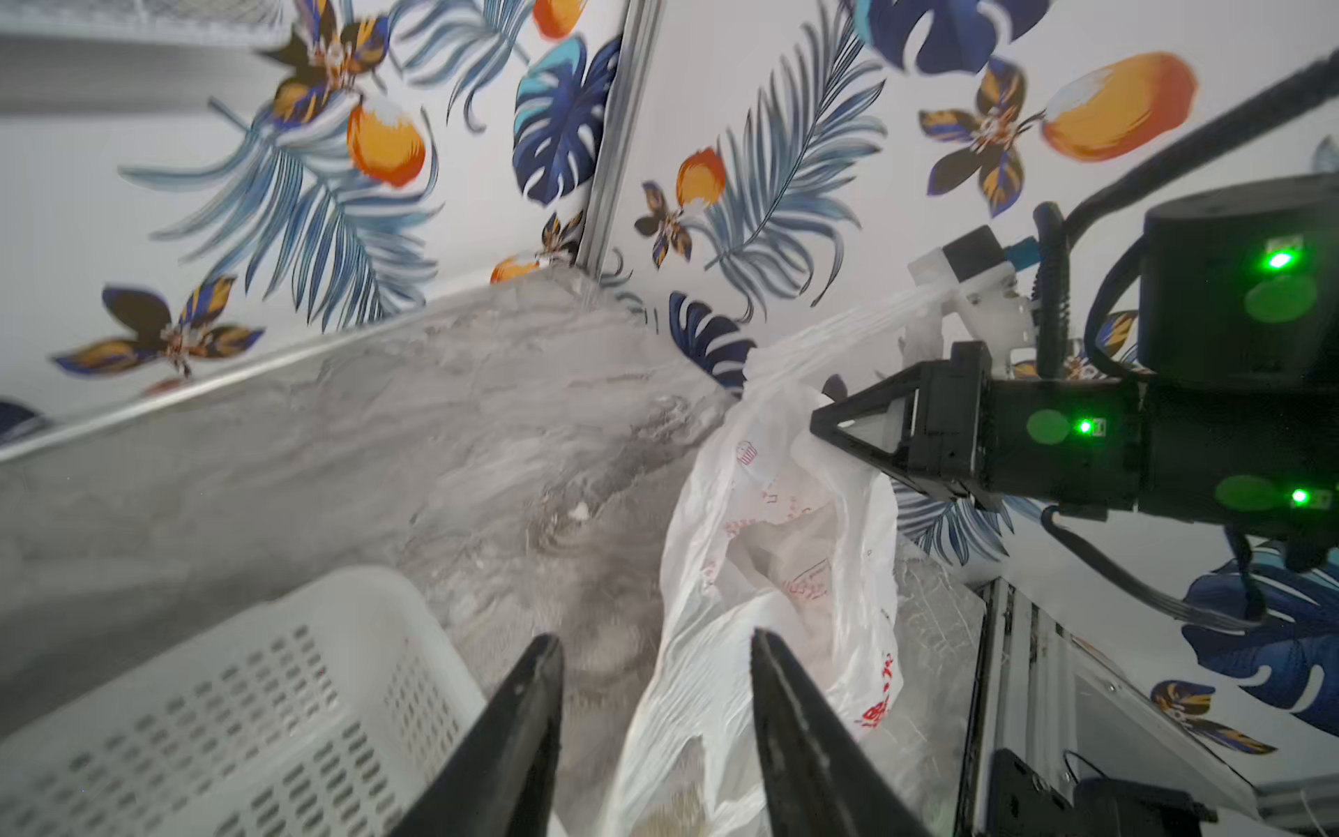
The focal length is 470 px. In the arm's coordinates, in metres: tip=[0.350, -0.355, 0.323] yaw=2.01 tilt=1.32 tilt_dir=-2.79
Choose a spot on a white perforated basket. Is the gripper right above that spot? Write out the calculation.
White perforated basket: at (300, 719)
Going straight down, the gripper lands: below the picture
Error right in the picture ≈ -0.142 m
Error up in the picture ≈ 0.058 m
Picture right, in the arm's axes = (cos(yaw), sin(yaw)) = (cos(2.01), sin(2.01)) = (-0.425, 0.905)
Picture up, in the arm's axes = (-sin(yaw), cos(yaw)) = (-0.905, -0.425)
Move = error right × picture right + error up × picture up = -0.142 × (-0.425, 0.905) + 0.058 × (-0.905, -0.425) = (0.008, -0.153) m
New position = tip + move = (0.350, -0.355) + (0.008, -0.153) = (0.358, -0.508) m
Distance to move = √(0.008² + (-0.153)²) = 0.153 m
Lined up (within 0.02 m)? 0.153 ≥ 0.02, so no
